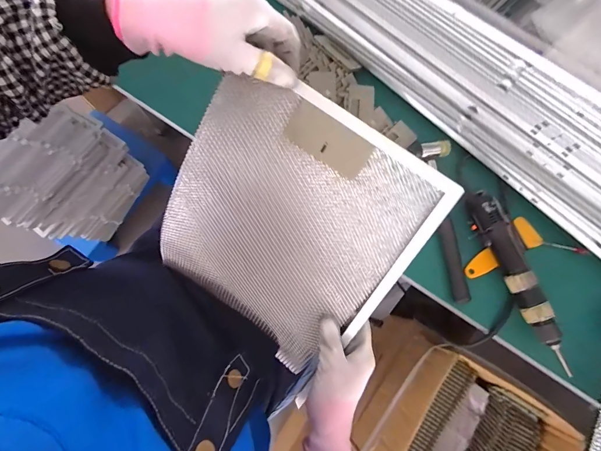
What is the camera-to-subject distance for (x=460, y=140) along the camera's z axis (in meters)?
0.504

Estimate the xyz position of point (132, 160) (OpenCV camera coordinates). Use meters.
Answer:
(-0.484, -0.187, 0.940)

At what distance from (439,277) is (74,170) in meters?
0.805

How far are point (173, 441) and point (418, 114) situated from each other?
0.524 metres

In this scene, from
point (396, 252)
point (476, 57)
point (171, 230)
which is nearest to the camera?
point (396, 252)

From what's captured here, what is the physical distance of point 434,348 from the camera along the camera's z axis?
61.1 centimetres

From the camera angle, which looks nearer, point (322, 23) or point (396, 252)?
point (396, 252)

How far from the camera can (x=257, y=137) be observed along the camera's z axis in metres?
0.340

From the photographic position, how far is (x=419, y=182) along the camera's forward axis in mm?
312

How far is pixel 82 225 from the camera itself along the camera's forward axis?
2.958 ft

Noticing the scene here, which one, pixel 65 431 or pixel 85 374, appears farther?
pixel 85 374

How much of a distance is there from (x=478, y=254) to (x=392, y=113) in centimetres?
25.5

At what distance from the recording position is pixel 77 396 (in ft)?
0.682

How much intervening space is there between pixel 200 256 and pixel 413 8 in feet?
1.617

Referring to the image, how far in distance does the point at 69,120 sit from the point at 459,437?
1.012 meters

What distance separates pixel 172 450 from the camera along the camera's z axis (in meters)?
0.224

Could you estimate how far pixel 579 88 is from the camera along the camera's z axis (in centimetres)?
45.9

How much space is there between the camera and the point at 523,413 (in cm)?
60.1

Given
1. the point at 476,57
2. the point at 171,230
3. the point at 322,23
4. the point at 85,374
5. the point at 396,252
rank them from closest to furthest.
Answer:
the point at 85,374, the point at 396,252, the point at 171,230, the point at 476,57, the point at 322,23

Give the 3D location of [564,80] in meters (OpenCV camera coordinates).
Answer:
(0.373, -0.206, 0.462)

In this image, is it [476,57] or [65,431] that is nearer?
[65,431]

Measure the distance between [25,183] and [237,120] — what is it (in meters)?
0.607

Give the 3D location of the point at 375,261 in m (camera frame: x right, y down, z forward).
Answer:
(0.079, 0.038, 0.345)
